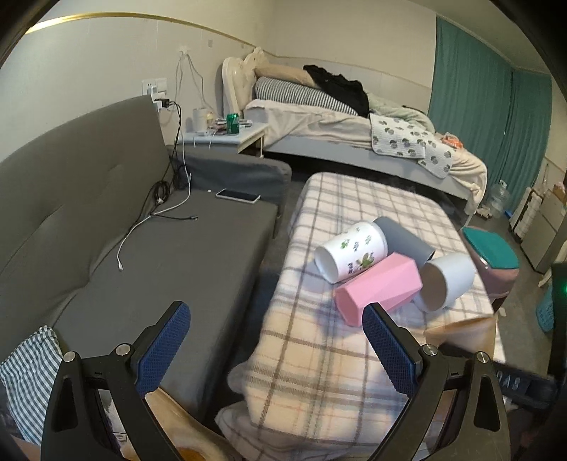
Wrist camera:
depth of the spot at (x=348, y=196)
0.482 m

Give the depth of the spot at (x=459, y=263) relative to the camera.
0.225 m

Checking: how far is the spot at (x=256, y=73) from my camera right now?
1.411 m

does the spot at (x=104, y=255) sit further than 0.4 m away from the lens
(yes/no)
yes

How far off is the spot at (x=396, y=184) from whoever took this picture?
1.566 m

